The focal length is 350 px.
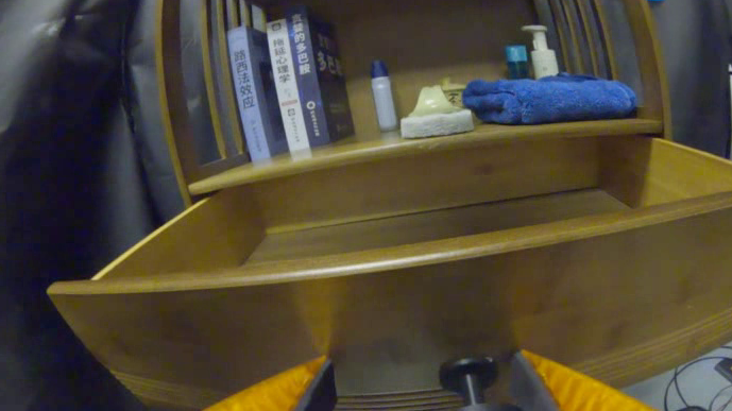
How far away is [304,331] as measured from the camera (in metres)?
0.136

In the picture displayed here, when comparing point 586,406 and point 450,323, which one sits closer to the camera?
point 586,406

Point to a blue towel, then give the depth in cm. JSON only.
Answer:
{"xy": [550, 99], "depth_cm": 30.1}

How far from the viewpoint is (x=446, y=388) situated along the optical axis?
12.8 centimetres

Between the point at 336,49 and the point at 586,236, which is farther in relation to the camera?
the point at 336,49

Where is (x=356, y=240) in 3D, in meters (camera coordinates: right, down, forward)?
(-0.012, 0.049, 0.423)

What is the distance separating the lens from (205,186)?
14.54 inches

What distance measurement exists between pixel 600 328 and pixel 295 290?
0.134 m

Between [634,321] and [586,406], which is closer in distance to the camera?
[586,406]

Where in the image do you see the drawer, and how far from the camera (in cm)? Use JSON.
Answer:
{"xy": [436, 303], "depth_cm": 12.4}

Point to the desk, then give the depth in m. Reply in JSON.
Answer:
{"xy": [329, 154], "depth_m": 0.351}

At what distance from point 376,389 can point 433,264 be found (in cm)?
8.0

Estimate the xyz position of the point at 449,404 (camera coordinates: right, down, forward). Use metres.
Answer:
(0.037, 0.109, 0.138)

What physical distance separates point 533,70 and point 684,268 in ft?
1.742

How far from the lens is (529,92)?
305mm

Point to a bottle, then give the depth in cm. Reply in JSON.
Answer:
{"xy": [382, 96], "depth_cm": 54.6}

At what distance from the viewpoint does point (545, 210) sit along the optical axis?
378mm

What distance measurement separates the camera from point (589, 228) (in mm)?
110

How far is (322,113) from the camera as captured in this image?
0.511 metres

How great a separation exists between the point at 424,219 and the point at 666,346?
34.2cm

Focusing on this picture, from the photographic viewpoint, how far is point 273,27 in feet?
1.570
